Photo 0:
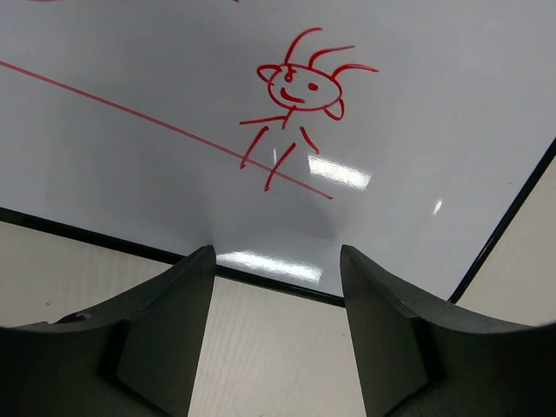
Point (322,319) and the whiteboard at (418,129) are 10.7 cm apart.
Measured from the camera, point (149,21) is 12.0 cm away.
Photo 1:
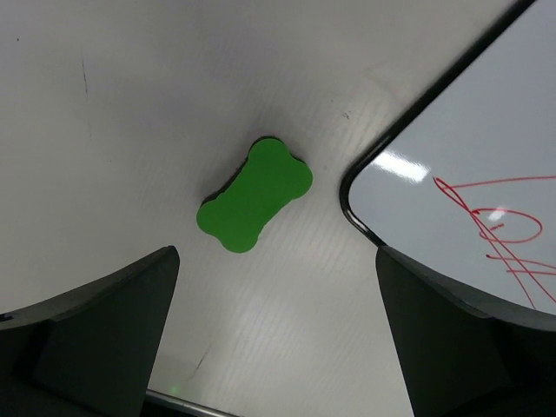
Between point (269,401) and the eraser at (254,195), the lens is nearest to the eraser at (254,195).
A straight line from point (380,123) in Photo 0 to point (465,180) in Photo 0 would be 5.2 cm long.
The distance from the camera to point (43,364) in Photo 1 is 6.7 cm.
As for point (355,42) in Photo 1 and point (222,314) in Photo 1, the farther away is point (222,314) in Photo 1.
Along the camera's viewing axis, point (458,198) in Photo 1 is 22.1 cm out.
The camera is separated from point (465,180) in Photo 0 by 15.9 cm.
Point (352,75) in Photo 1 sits 19.1 cm from the camera.
